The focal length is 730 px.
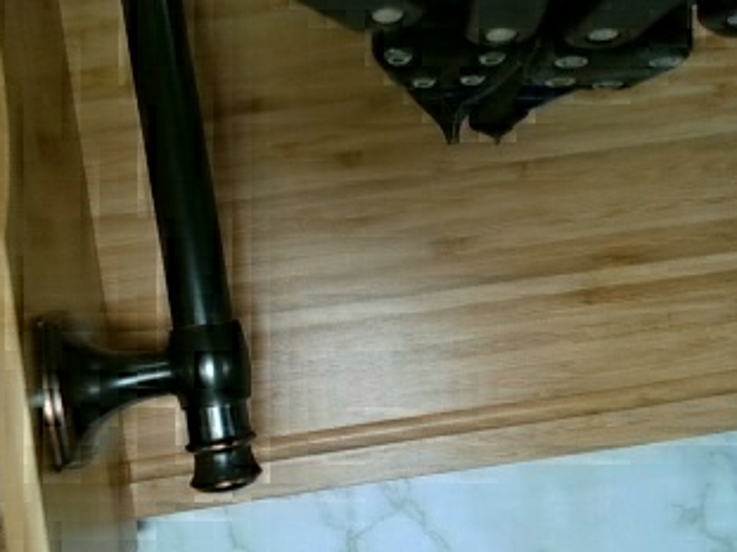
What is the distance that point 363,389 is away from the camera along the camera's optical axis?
0.32 metres

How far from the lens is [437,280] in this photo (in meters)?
0.32

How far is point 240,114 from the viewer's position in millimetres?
319

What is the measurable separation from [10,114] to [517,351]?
0.22 m

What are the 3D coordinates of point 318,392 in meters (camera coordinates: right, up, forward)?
(-0.021, -0.050, 0.314)

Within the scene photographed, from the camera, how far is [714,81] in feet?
1.07

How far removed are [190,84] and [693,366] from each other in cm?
23.7

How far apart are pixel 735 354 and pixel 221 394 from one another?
0.22 meters

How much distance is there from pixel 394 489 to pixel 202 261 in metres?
0.14

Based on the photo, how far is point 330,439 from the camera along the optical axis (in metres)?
0.31

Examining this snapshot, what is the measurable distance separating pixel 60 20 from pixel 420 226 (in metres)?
0.18

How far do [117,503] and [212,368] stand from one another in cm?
8.6

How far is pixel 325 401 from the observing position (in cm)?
31.4

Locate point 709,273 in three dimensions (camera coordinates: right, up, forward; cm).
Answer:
(14.5, 0.1, 32.2)

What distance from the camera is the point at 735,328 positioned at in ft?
1.05

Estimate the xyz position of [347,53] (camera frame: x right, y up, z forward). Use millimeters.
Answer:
(-9, 98, 322)

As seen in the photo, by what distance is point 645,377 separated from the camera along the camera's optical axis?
32.0cm

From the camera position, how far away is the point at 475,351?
31.7 centimetres
